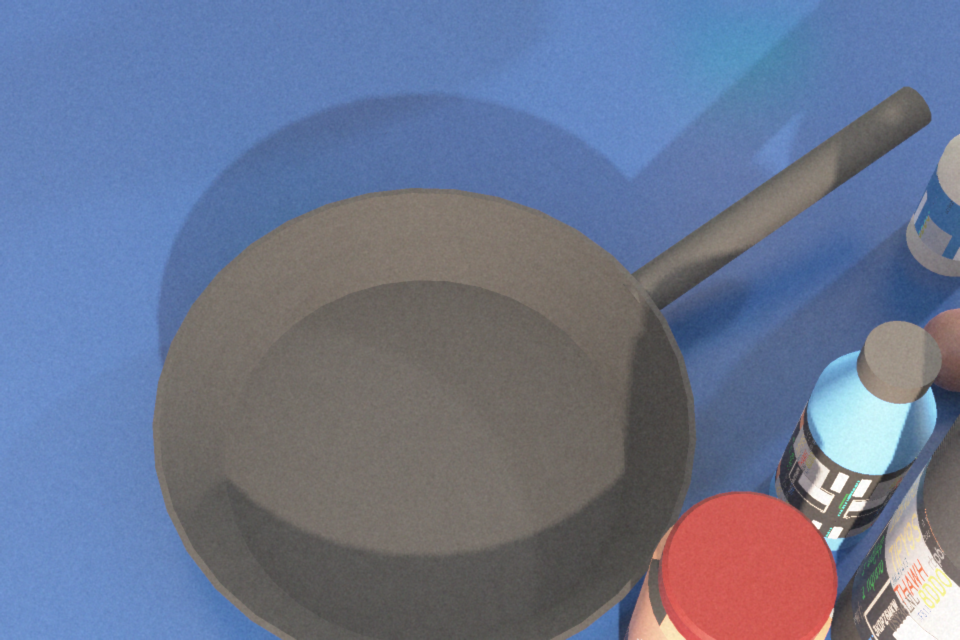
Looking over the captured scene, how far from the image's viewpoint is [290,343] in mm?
761

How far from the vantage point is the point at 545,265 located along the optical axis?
76.2 centimetres

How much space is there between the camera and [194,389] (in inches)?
28.32

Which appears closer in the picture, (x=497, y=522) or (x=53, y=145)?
(x=497, y=522)

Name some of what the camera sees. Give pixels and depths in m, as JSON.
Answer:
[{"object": "bottle", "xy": [861, 432], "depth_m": 0.631}]

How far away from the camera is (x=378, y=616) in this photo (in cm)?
69.4

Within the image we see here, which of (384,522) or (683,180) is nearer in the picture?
(384,522)

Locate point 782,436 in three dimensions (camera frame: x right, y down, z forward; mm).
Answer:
(144, 55, 749)

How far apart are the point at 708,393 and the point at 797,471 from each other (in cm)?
8.6

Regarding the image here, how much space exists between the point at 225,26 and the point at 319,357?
0.709 feet

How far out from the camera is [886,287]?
793 mm

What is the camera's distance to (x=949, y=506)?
1.792 feet

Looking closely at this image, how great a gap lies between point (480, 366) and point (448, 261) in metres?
0.056

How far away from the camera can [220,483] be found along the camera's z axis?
2.359 feet

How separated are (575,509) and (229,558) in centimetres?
15.8

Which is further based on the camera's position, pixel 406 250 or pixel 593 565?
pixel 406 250

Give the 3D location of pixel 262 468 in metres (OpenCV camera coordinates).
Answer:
(-0.100, 0.068, 0.728)

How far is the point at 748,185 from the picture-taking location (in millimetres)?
822
